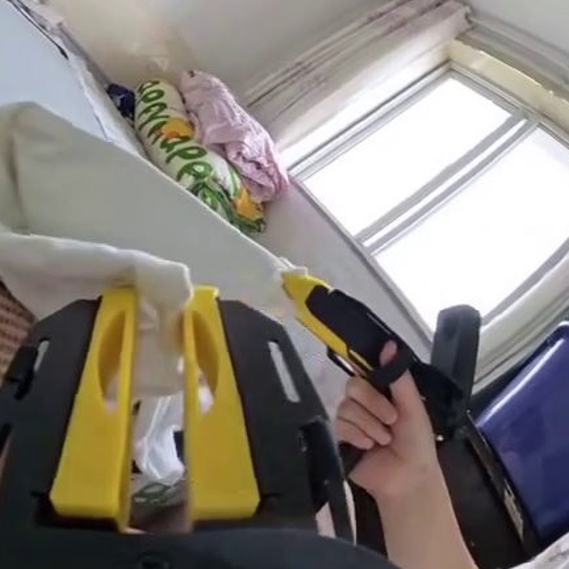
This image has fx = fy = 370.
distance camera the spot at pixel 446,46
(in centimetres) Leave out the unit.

361.5

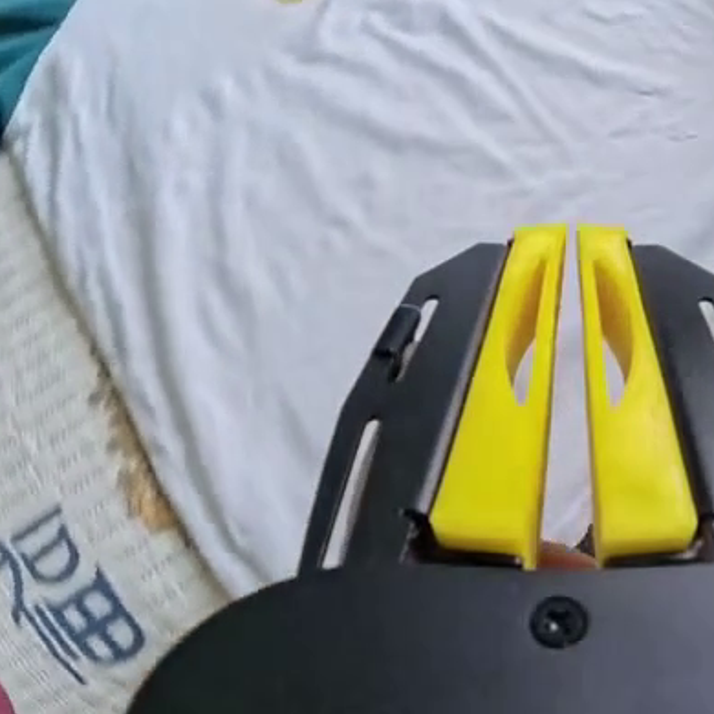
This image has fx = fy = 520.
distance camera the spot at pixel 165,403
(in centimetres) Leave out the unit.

44.5

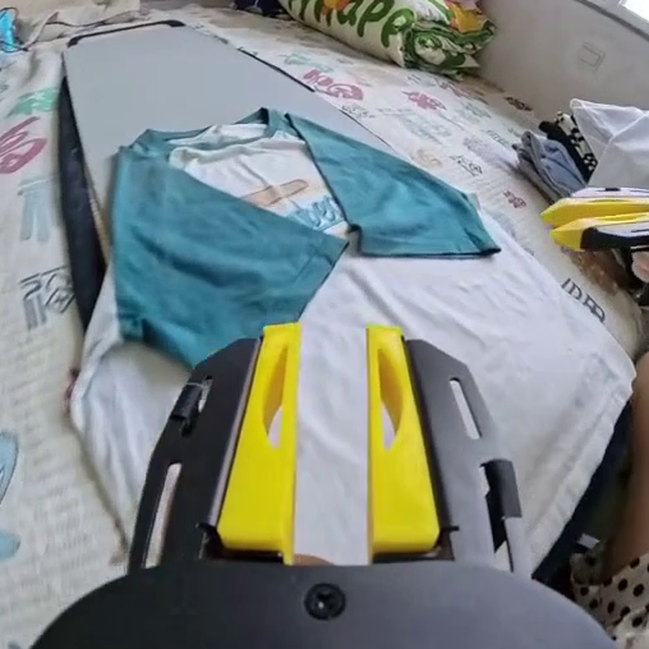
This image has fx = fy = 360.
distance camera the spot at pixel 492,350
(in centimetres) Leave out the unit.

55.6

